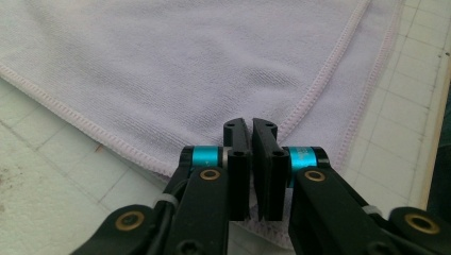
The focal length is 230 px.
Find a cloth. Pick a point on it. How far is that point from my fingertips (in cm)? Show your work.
Where the fingertips would meet: at (245, 142), depth ≈ 11.4 cm
Cloth: at (148, 70), depth ≈ 13.3 cm
Ahead = object depth − fingertip depth = 13.3 − 11.4 = 1.9 cm
Right of the fingertips ≈ -5.4 cm
Down from the fingertips ≈ -4.0 cm
Distance = √(ahead² + right² + down²) = √(1.9² + (-5.4)² + (-4.0)²) = 7.0 cm
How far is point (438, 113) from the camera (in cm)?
13.1
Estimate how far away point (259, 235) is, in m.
0.08
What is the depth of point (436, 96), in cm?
13.8
